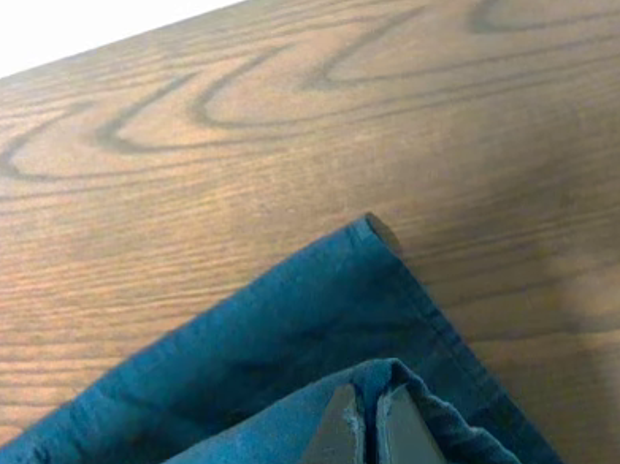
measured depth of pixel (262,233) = 15 in.
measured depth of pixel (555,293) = 12 in.
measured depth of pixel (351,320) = 14 in.
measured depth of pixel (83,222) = 18 in.
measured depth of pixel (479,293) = 13 in.
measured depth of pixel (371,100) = 15 in.
